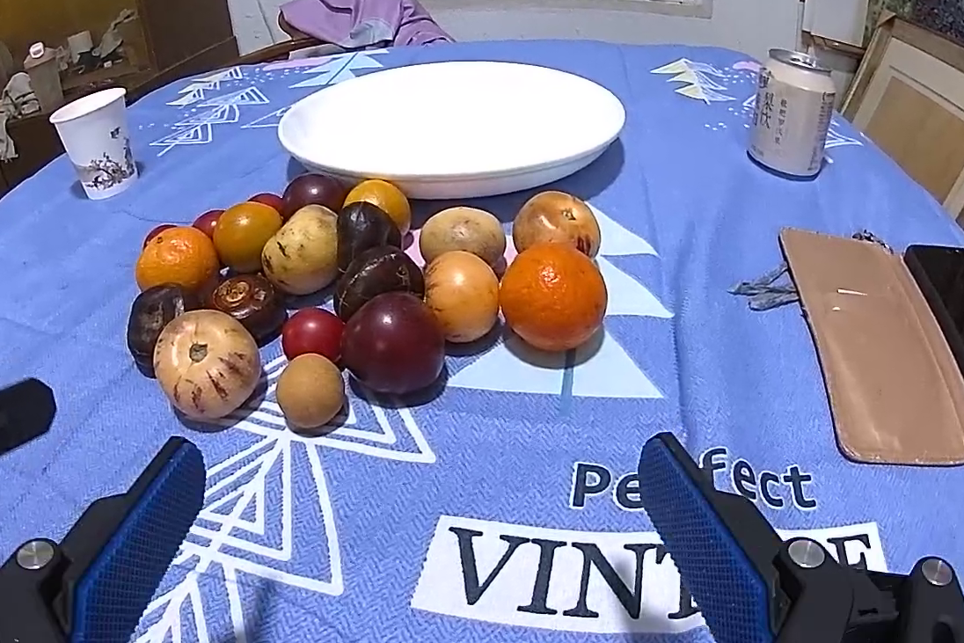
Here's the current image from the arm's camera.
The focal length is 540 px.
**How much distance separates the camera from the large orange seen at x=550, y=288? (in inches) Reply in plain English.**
The camera sees the large orange seen at x=550, y=288 at a depth of 8.2 in.

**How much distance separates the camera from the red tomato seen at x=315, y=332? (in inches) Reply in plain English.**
The camera sees the red tomato seen at x=315, y=332 at a depth of 8.7 in.

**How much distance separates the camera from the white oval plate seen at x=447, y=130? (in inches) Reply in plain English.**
The camera sees the white oval plate seen at x=447, y=130 at a depth of 16.6 in.

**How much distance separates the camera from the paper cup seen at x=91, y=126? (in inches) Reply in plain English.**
The camera sees the paper cup seen at x=91, y=126 at a depth of 14.6 in.

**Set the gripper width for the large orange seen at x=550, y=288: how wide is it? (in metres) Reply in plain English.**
The real width of the large orange seen at x=550, y=288 is roughly 0.045 m.

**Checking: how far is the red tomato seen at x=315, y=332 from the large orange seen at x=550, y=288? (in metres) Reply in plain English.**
The Euclidean distance from the red tomato seen at x=315, y=332 to the large orange seen at x=550, y=288 measures 0.097 m.

